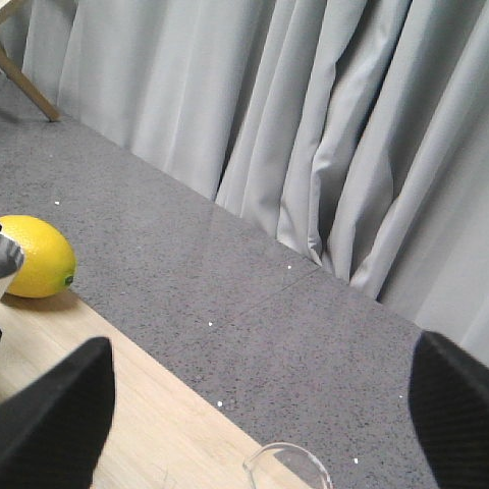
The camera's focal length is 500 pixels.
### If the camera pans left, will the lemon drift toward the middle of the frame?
yes

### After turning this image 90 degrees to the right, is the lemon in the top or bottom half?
top

